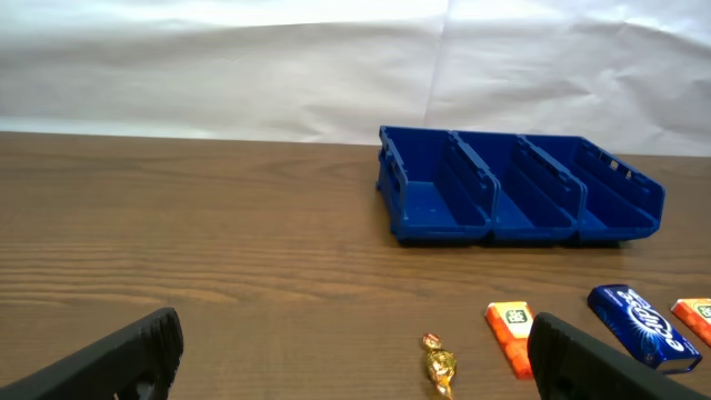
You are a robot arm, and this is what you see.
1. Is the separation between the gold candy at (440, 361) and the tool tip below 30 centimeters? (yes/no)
yes
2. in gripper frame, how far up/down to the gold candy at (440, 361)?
You'd move 14.7 centimeters down.
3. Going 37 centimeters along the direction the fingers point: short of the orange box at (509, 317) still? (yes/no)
no
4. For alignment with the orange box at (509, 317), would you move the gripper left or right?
Easy: right.
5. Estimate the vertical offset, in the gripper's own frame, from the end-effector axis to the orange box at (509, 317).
Go 15.0 centimeters down.
